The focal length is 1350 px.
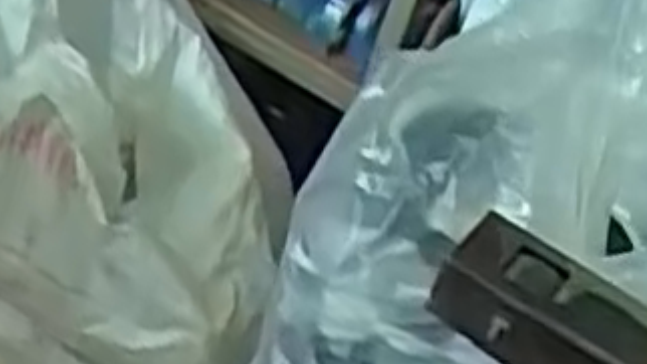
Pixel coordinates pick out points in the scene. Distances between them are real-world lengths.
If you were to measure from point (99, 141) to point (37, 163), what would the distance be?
2.99 inches

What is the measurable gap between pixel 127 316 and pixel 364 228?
0.608m

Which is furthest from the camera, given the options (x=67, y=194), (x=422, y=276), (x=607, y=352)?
(x=67, y=194)

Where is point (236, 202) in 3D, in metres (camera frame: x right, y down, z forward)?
(-0.104, 0.024, 1.598)

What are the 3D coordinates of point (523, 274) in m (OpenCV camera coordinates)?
(0.117, 0.054, 0.792)

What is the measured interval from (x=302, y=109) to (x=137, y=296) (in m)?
0.333

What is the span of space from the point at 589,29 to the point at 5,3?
0.853 m

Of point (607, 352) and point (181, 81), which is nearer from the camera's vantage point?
point (607, 352)

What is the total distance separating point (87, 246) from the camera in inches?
59.02

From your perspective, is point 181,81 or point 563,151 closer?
point 563,151

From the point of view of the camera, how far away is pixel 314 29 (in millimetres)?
1769

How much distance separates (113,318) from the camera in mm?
1557

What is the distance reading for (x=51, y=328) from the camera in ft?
5.412

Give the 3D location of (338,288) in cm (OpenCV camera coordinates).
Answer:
(1.1, 7.6, 97.0)

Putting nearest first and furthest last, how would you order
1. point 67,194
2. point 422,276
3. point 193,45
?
point 422,276
point 67,194
point 193,45

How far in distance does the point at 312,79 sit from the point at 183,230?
0.241m

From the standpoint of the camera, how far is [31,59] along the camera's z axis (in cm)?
146.7

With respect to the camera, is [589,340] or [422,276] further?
[422,276]

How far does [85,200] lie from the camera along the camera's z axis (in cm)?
149.0

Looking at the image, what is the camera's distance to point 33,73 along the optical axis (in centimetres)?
146.4

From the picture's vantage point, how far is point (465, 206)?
1002 mm

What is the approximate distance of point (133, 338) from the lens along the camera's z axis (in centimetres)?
156.8

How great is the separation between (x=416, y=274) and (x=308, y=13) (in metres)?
0.858
